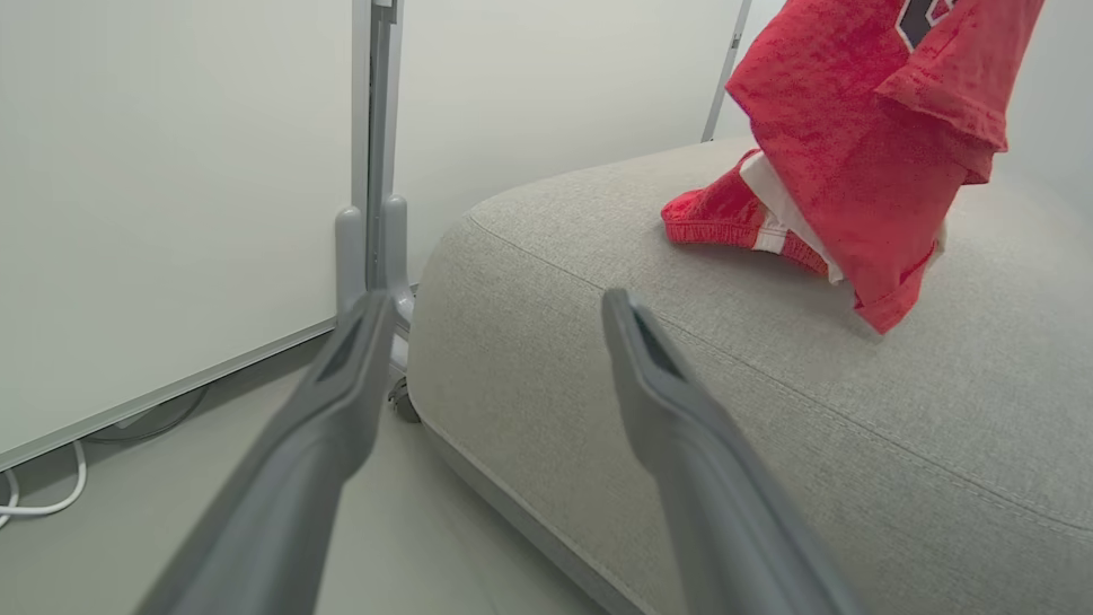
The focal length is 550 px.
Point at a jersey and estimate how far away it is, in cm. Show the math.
Position in the image: (888, 46)
Edges: (784, 7), (1005, 119)
Span in the image = √((1005 − 784)² + (119 − 7)²) = 248 px
Real span ≈ 13.0 cm
Distance from the camera = focal length × real span / span in the image = 550 × 13.0 / 248 = 28.8 cm
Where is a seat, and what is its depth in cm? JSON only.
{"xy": [809, 441], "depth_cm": 32.1}
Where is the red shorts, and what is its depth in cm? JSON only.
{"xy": [730, 214], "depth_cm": 41.8}
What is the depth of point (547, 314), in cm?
43.6
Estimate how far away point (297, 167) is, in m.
0.652
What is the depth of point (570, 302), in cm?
42.6
